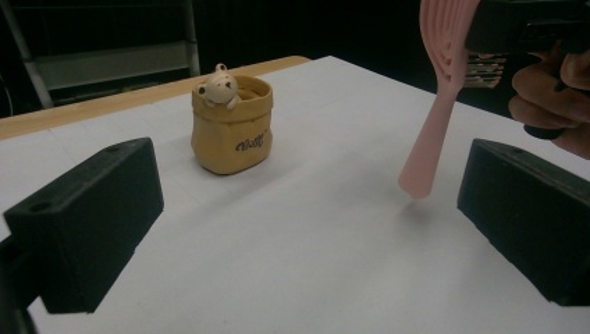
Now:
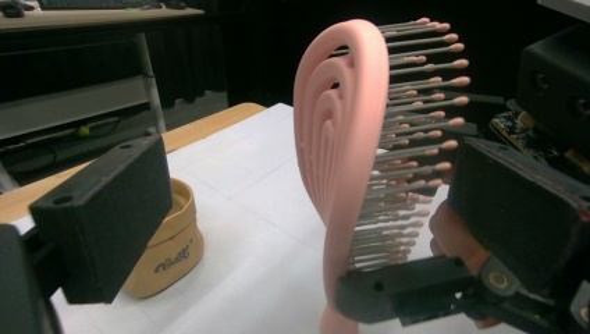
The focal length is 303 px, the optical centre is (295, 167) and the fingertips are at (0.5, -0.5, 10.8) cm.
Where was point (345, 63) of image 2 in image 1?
out of view
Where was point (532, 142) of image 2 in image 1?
out of view
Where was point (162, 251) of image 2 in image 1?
[243, 130]
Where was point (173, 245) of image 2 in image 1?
[252, 128]
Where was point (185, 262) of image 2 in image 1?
[258, 150]
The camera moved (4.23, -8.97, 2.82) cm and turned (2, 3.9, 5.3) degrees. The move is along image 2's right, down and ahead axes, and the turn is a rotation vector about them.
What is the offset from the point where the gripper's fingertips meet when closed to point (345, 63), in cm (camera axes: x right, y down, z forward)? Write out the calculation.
Same point in image 1: out of view, so can't triangulate
Estimated depth ≈ 8.8 cm
Right of the camera = (x − centre x) × depth / focal length = (345 − 295) × 8.8 / 303 = 1.5 cm
Down from the camera = (y − centre y) × depth / focal length = (63 − 167) × 8.8 / 303 = -3.0 cm
From the fingertips = (right, down, depth) − fingertips = (1.5, -3.0, 8.8) − (0.5, -0.5, 10.8) = (1.0, -2.5, -2.0) cm
Between the fingers? no
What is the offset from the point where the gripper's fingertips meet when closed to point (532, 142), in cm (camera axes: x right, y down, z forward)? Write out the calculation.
Same point in image 1: out of view, so can't triangulate
Estimated depth ≈ 11.2 cm
Right of the camera = (x − centre x) × depth / focal length = (532 − 295) × 11.2 / 303 = 8.8 cm
Down from the camera = (y − centre y) × depth / focal length = (142 − 167) × 11.2 / 303 = -0.9 cm
From the fingertips = (right, down, depth) − fingertips = (8.8, -0.9, 11.2) − (0.5, -0.5, 10.8) = (8.3, -0.4, 0.4) cm
Between the fingers? no
